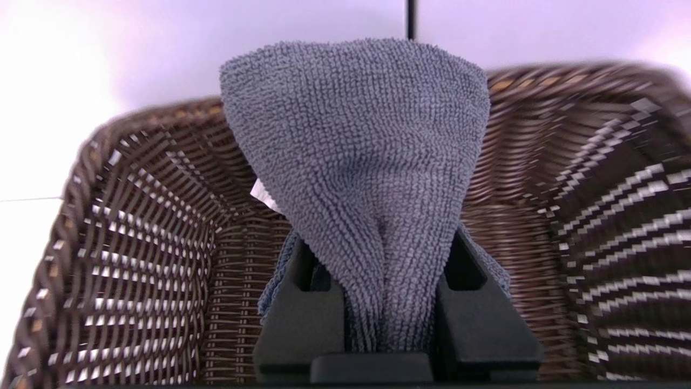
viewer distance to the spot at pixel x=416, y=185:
82 millimetres
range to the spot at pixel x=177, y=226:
225 millimetres
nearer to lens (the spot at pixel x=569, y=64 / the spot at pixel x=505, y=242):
the spot at pixel x=569, y=64
